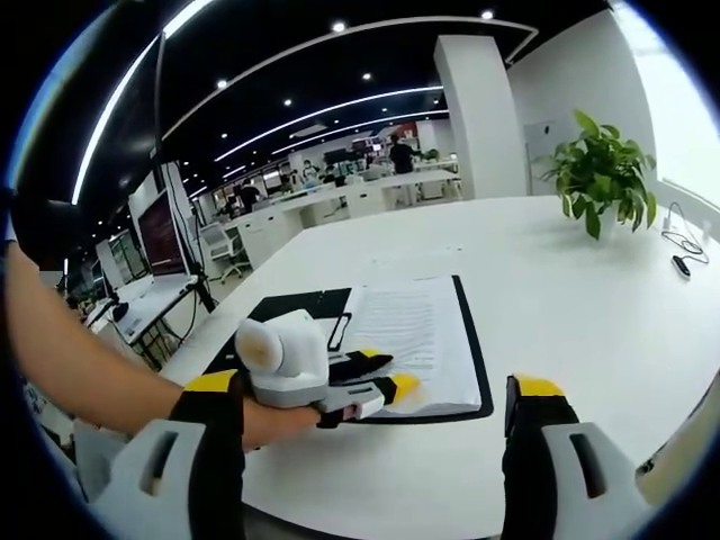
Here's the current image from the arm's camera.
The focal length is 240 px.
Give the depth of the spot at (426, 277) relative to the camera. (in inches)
about 19.8 in
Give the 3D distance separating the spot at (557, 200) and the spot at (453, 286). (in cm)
about 93.5 cm
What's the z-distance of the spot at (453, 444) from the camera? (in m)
about 0.187 m
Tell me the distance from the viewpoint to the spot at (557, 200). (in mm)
about 842 mm
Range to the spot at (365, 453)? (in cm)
about 20.1 cm
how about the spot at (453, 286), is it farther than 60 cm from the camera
no
